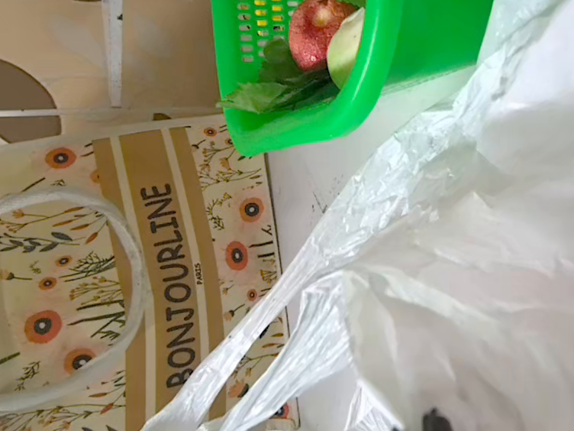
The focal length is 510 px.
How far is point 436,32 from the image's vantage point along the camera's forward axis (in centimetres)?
18.9

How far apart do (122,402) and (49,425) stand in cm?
5.9

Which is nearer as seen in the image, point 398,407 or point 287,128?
point 398,407

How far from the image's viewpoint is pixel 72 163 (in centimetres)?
62.8

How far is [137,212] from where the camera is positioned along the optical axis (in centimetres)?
61.0

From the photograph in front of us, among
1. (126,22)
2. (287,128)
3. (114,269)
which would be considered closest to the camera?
(287,128)

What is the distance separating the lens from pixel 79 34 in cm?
84.5

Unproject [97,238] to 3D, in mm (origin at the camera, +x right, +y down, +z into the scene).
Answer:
(-181, 17, 595)

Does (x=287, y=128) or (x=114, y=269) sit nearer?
(x=287, y=128)

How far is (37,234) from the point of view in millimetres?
591

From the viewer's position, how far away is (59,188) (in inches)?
23.36

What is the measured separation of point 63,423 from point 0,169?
24.5cm

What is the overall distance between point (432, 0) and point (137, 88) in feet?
2.441

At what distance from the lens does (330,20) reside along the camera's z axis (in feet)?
1.128

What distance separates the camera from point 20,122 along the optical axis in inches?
32.18

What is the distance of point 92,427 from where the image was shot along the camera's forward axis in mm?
573

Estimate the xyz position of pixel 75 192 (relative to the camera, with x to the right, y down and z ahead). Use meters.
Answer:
(-0.200, -0.027, 0.587)

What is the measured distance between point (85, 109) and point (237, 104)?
0.537m

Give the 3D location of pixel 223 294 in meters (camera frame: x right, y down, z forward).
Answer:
(-0.061, 0.078, 0.618)

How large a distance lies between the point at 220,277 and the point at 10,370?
19.1cm

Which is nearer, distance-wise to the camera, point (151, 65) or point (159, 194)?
point (159, 194)

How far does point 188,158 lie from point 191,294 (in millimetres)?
149

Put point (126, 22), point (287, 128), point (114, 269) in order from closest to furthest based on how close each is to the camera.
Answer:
point (287, 128) < point (114, 269) < point (126, 22)
